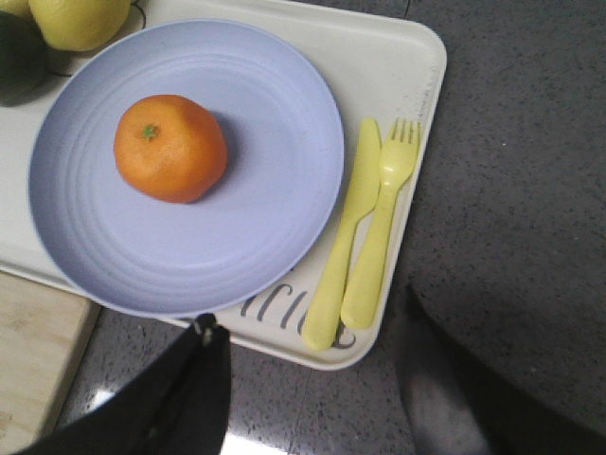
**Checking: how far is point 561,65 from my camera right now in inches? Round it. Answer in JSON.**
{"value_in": 14}

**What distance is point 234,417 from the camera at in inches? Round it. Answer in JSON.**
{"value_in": 12}

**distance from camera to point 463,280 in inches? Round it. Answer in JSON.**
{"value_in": 12}

